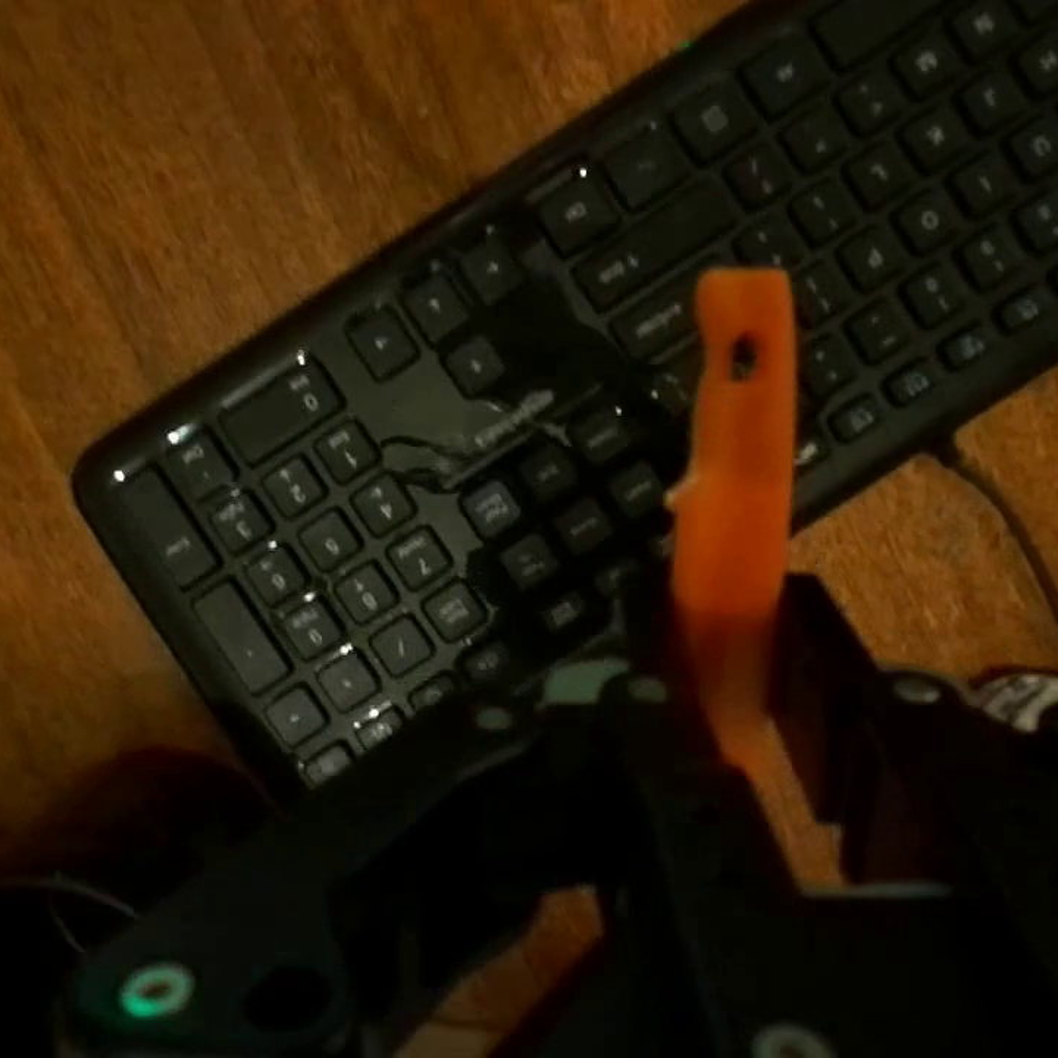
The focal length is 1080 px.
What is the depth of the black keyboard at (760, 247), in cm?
31.8
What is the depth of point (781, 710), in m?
0.16
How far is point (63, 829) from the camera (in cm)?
27.7
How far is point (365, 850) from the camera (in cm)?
9.8
